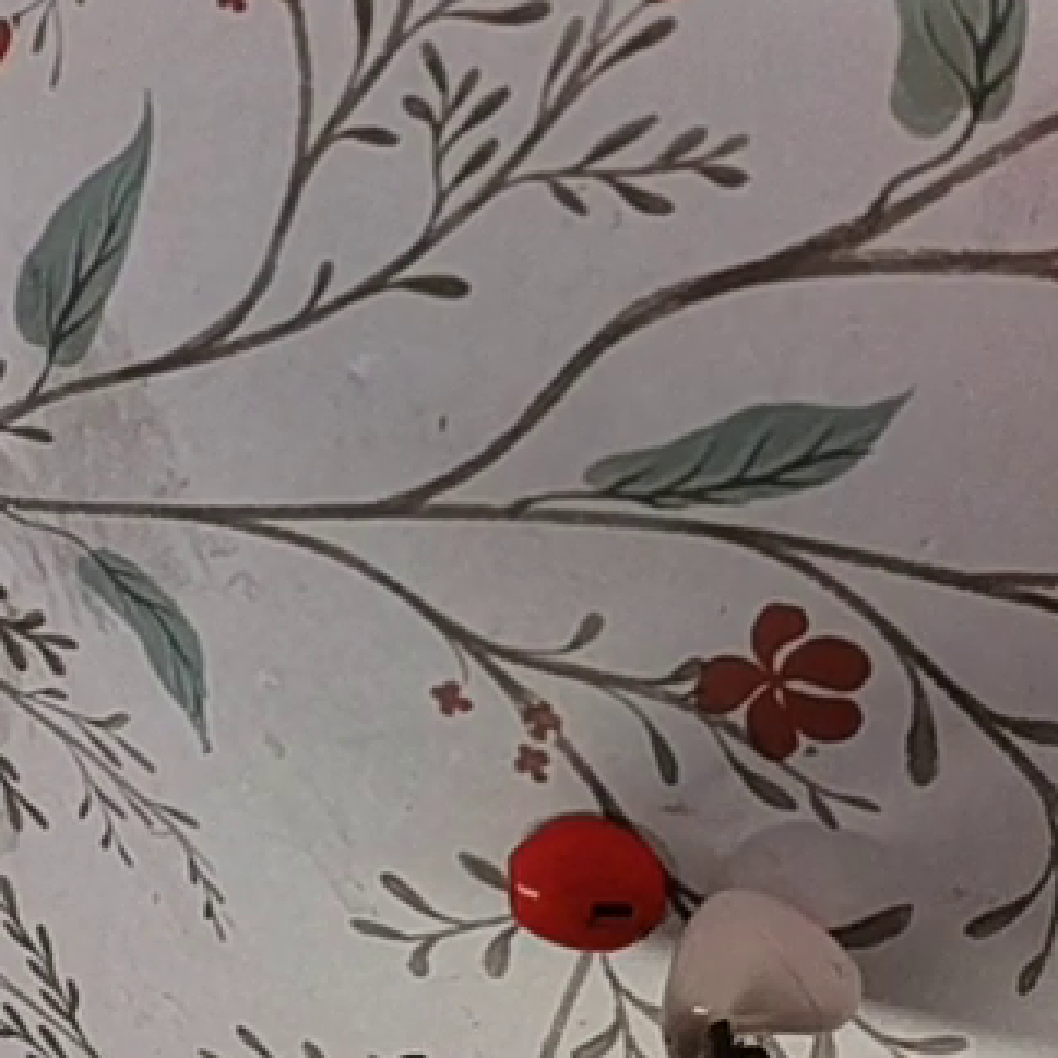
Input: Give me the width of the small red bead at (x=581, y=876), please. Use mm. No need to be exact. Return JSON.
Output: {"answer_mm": 16}
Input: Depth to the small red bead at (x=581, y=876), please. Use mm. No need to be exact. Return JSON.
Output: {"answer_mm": 109}
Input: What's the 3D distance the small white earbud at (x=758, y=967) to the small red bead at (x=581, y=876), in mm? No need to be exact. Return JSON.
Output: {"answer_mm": 20}
